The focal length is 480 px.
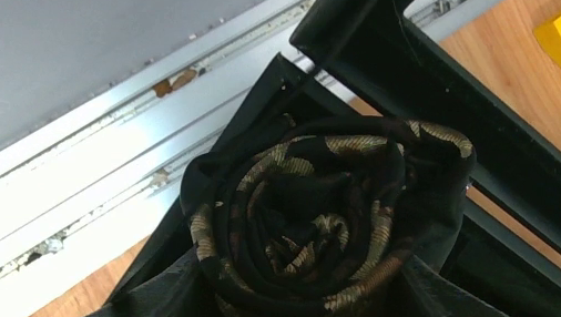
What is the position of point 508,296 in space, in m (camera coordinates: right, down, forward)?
(0.094, 0.057, 0.188)

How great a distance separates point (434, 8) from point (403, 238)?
0.185 meters

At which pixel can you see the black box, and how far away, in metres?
(549,200), 0.152 metres

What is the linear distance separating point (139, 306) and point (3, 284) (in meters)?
0.174

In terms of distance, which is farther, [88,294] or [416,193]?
[88,294]

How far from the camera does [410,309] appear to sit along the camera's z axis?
103 mm

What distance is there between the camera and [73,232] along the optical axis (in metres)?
0.238

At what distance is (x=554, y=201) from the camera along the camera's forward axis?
15.2cm

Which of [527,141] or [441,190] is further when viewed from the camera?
[527,141]

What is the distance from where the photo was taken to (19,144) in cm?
24.3

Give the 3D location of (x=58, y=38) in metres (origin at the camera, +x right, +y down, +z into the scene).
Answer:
(-0.108, -0.058, 0.244)

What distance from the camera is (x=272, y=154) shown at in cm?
12.0

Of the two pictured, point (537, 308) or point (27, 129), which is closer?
point (537, 308)

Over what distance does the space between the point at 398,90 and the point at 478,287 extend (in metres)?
0.099

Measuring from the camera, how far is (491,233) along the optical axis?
15.7cm

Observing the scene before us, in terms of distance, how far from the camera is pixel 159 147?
0.256m

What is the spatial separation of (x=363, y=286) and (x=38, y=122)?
20.3 cm

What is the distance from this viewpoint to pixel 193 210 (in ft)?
0.387
